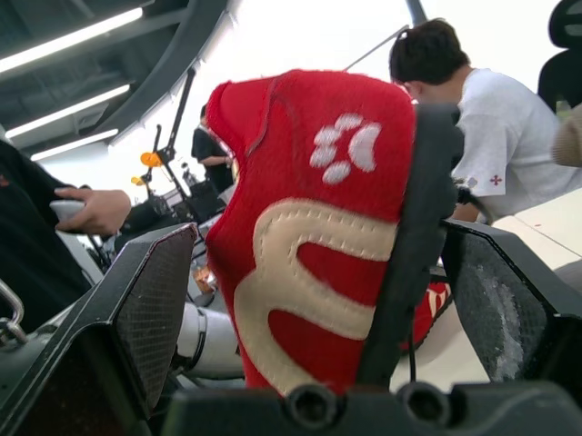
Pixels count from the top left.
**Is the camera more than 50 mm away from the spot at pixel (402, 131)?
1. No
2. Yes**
2. Yes

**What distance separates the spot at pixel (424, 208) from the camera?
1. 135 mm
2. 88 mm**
2. 88 mm

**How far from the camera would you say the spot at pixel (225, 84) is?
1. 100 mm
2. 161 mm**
1. 100 mm

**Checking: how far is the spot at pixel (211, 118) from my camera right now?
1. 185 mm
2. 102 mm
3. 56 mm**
2. 102 mm

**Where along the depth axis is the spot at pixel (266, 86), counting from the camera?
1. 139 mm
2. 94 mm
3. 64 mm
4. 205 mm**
2. 94 mm

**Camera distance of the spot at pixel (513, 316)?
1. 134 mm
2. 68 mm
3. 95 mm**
2. 68 mm

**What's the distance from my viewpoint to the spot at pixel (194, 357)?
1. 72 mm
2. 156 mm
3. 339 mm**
3. 339 mm

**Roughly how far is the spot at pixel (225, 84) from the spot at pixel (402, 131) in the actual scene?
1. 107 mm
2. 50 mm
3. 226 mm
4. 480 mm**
2. 50 mm

